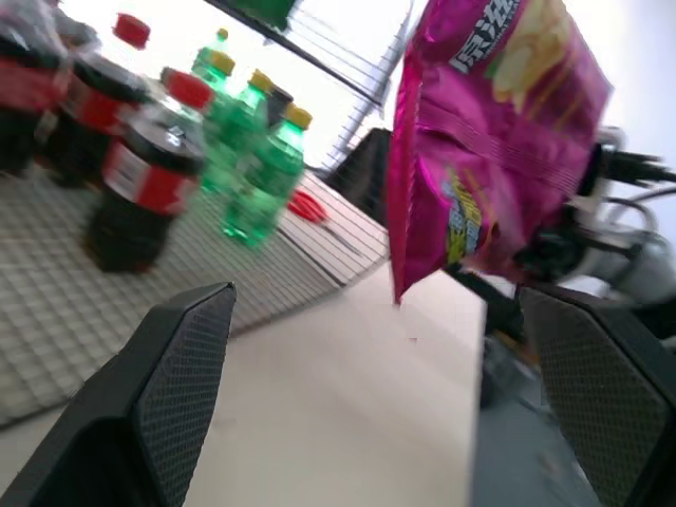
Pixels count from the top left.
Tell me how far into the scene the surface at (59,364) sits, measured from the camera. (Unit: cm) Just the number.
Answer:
23.6
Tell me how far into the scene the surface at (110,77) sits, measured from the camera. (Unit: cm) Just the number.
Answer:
33.0
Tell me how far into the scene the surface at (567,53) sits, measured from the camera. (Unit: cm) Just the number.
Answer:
23.0
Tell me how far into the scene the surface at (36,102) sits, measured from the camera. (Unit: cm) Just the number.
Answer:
30.6
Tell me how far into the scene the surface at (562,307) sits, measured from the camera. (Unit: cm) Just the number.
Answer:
8.4
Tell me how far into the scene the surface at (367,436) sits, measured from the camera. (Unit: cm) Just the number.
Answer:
32.3
